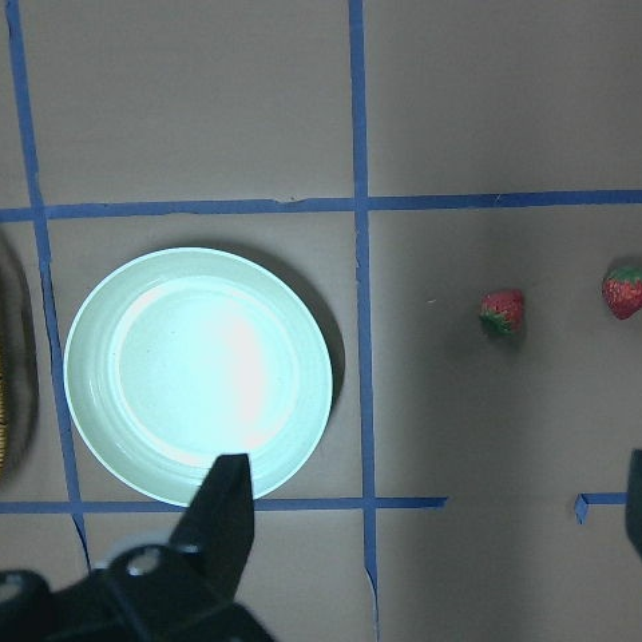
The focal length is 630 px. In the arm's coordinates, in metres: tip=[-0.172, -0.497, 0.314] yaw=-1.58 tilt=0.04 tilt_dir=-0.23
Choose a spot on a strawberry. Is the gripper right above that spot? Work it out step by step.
Strawberry: pixel (625, 286)
Going straight down, the gripper lands at: (415, 299)
Offset right in the picture ≈ 0.146 m
Offset up in the picture ≈ 0.010 m
Picture right, in the arm's axes = (cos(yaw), sin(yaw)) = (cos(-1.58), sin(-1.58)) = (-0.009, -1.000)
Picture up, in the arm's axes = (-sin(yaw), cos(yaw)) = (1.000, -0.009)
Move = offset right × picture right + offset up × picture up = 0.146 × (-0.009, -1.000) + 0.010 × (1.000, -0.009) = (0.009, -0.146) m
Goal = tip + move = (-0.172, -0.497) + (0.009, -0.146) = (-0.163, -0.643) m
Distance to move = √(0.009² + (-0.146)²) = 0.146 m
Lined up (within 0.02 m)? 0.146 ≥ 0.02, so no
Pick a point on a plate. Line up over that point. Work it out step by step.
Plate: pixel (197, 357)
Going straight down, the gripper lands at: (415, 299)
Offset right in the picture ≈ -0.165 m
Offset up in the picture ≈ -0.043 m
Picture right, in the arm's axes = (cos(yaw), sin(yaw)) = (cos(-1.58), sin(-1.58)) = (-0.009, -1.000)
Picture up, in the arm's axes = (-sin(yaw), cos(yaw)) = (1.000, -0.009)
Move = offset right × picture right + offset up × picture up = -0.165 × (-0.009, -1.000) + (-0.043) × (1.000, -0.009) = (-0.042, 0.165) m
Goal = tip + move = (-0.172, -0.497) + (-0.042, 0.165) = (-0.214, -0.332) m
Distance to move = √((-0.042)² + 0.165²) = 0.170 m
Lined up already (within 0.02 m)? 0.170 ≥ 0.02, so no
